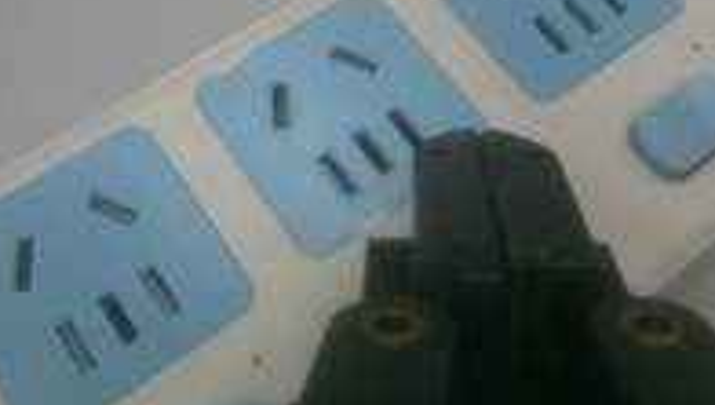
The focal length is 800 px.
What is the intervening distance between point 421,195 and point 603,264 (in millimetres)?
21

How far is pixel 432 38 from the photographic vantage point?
125 mm

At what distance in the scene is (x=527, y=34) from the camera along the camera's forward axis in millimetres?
125

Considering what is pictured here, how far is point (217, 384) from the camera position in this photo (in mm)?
107

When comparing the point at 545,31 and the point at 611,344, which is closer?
the point at 611,344

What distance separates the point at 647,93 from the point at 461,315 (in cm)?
6.4

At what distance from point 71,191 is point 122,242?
11mm

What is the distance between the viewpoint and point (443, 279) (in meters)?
0.08

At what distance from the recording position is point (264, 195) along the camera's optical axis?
0.381 ft

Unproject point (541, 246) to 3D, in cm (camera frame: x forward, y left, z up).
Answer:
(7.8, -1.8, -0.4)

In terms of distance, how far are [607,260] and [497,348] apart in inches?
0.56

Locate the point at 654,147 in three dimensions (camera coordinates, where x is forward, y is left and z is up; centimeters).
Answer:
(11.7, -4.5, 0.8)

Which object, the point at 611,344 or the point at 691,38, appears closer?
the point at 611,344

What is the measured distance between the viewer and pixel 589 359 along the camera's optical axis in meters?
0.07

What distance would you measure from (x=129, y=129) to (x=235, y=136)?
1.6 cm

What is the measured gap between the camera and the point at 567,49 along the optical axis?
0.12 meters

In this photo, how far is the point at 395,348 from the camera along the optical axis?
7.0 centimetres

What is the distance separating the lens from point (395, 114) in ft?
0.40

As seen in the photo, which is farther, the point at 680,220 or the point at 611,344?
the point at 680,220

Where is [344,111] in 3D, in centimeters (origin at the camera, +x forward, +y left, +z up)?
(12.1, 0.2, 1.4)
